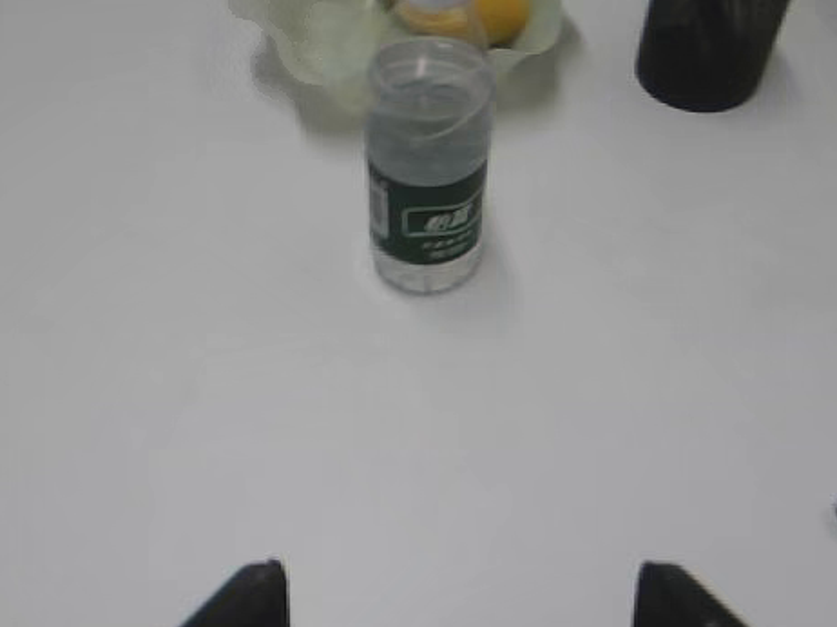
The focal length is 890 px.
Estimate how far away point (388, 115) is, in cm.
37.9
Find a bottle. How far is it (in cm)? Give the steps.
Position in the image: (432, 113)
Edges: (369, 160), (487, 169)
Size in the image = √((487 − 369)² + (169 − 160)²) = 118 px
Physical size ≈ 5.4 cm
Distance = focal length × physical size / size in the image = 890 × 5.4 / 118 = 40.7 cm
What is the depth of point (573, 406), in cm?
42.5
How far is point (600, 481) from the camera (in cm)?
40.3
